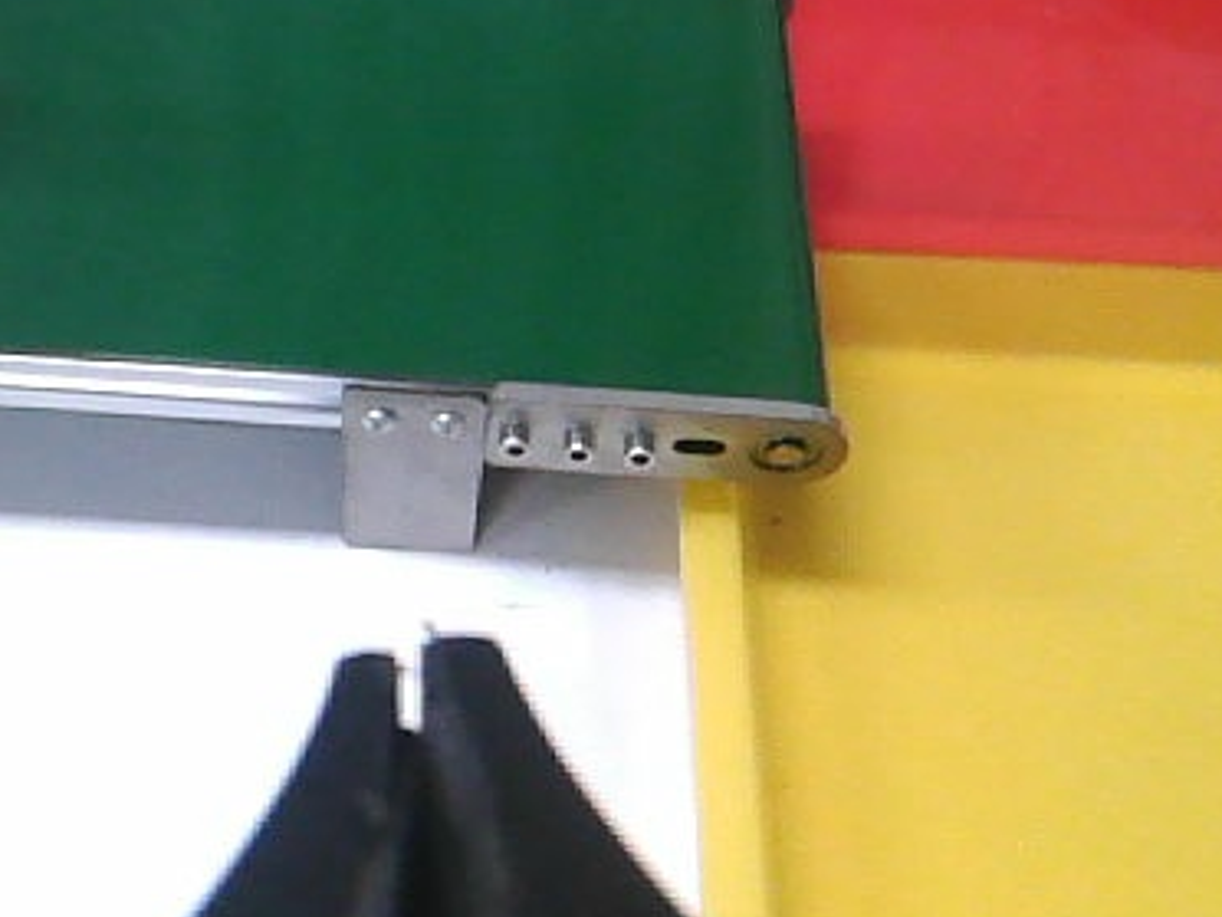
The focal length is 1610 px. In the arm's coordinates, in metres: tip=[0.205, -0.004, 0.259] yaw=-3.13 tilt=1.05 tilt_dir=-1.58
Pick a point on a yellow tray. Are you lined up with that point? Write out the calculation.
Yellow tray: at (1105, 698)
Going straight down, the gripper lands: below the image
Offset right in the image ≈ 0.168 m
Offset up in the image ≈ 0.130 m
Image right, in the arm's axes = (cos(yaw), sin(yaw)) = (cos(-3.13), sin(-3.13)) = (-1.000, -0.012)
Image up, in the arm's axes = (-sin(yaw), cos(yaw)) = (0.012, -1.000)
Move = offset right · image right + offset up · image up = 0.168 · (-1.000, -0.012) + 0.130 · (0.012, -1.000) = (-0.166, -0.132) m
New position = tip + move = (0.205, -0.004) + (-0.166, -0.132) = (0.039, -0.136) m
Length of the move = √((-0.166)² + (-0.132)²) = 0.212 m
Lined up (within 0.02 m)? 0.212 ≥ 0.02, so no
